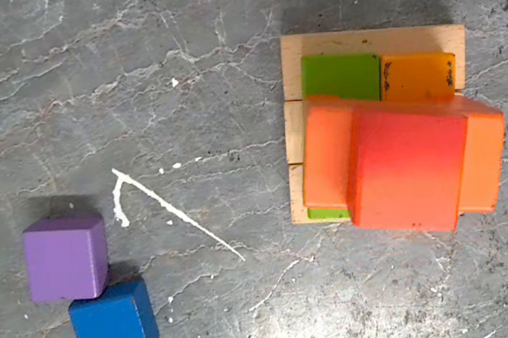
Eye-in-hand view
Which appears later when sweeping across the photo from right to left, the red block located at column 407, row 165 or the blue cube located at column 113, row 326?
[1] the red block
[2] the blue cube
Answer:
2
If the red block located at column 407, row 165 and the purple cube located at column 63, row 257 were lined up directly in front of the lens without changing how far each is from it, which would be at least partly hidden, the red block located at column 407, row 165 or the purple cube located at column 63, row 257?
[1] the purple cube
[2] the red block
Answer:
1
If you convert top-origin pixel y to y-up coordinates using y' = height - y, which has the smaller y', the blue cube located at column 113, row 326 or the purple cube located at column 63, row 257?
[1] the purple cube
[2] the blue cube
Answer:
2
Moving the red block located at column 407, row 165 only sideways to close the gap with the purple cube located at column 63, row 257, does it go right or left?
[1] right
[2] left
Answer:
2
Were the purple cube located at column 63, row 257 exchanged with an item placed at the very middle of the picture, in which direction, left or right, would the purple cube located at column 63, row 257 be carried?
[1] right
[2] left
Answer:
1
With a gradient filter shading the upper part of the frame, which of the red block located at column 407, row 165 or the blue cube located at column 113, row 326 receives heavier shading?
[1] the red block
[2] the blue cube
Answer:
1
